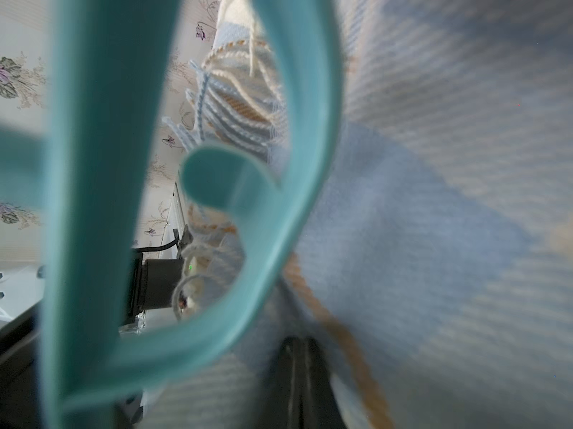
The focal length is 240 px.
Please give distance of the spot at pixel 393,51 from the spot at pixel 424,27. Give it in centimetres. Just the number. 0.7
Say the depth of the spot at pixel 216,406. Give it in centimetres. Just the number. 7.9
Please identify which of the spot at pixel 424,27 and the spot at pixel 216,78 is nearest the camera. spot at pixel 424,27
How far off is the spot at pixel 216,78 from the spot at pixel 216,406? Give it in centimetres. Just the number. 15.6
What is the depth separation between the spot at pixel 393,51 and the spot at pixel 322,341, the farther of the two? Give it in centimetres. Just the number. 2.8
I need the actual distance from the spot at pixel 29,78 to the spot at pixel 322,341, not the on-screen one. Give it in centimetres. Just the number. 60.8
At what distance from the camera does the spot at pixel 29,78 appear? Give it in centimetres. Just the number. 41.8
